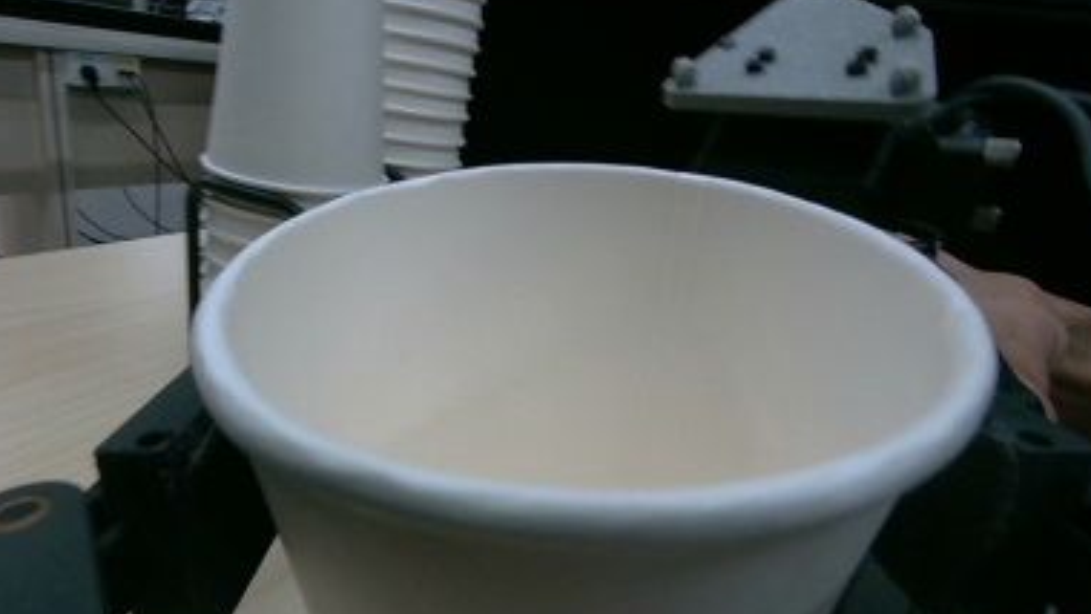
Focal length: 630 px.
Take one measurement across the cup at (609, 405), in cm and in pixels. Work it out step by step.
Actual size ~ 7.0 cm
Edges: (208, 405), (989, 405)
Size in the image = 989 - 208 = 781 px
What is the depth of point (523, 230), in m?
0.118
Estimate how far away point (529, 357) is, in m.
0.118
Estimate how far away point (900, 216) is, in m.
0.146
